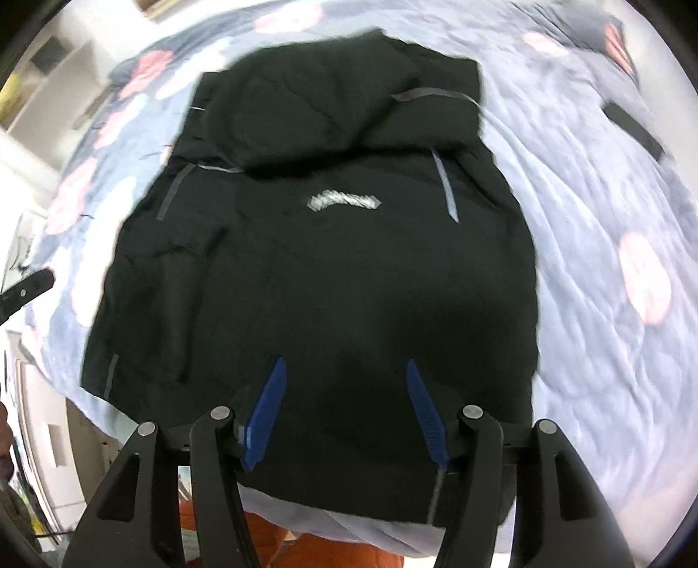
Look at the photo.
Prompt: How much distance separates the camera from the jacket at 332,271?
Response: 22.7 centimeters

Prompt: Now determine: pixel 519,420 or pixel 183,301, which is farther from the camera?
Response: Pixel 183,301

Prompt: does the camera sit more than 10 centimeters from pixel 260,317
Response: Yes

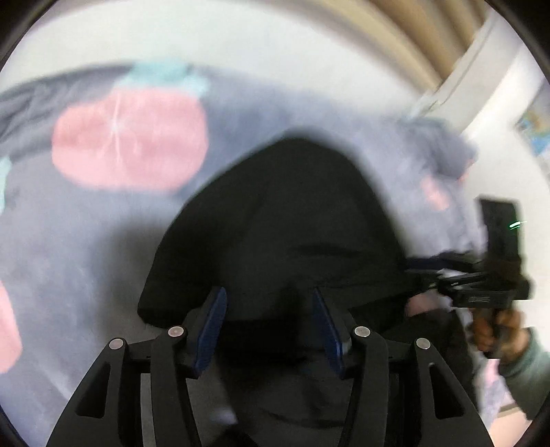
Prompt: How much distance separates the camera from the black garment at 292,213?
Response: 18.4 centimeters

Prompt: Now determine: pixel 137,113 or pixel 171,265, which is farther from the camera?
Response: Pixel 137,113

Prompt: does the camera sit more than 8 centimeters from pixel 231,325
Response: Yes

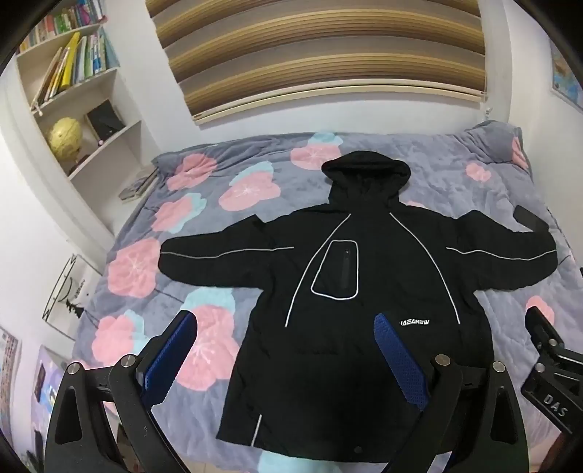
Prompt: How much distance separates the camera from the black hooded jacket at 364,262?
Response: 50.2 centimeters

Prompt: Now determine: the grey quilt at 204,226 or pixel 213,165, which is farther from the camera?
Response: Pixel 213,165

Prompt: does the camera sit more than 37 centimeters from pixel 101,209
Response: Yes

